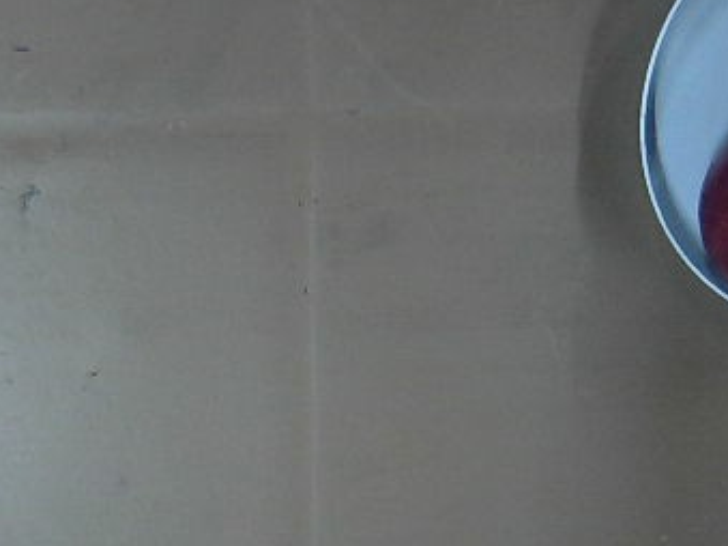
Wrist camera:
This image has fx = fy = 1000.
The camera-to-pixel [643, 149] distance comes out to 42.9 centimetres.
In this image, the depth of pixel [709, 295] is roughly 46.0 centimetres.
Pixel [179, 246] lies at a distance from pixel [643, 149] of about 19.9 centimetres.
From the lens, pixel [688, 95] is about 43.7 centimetres away.
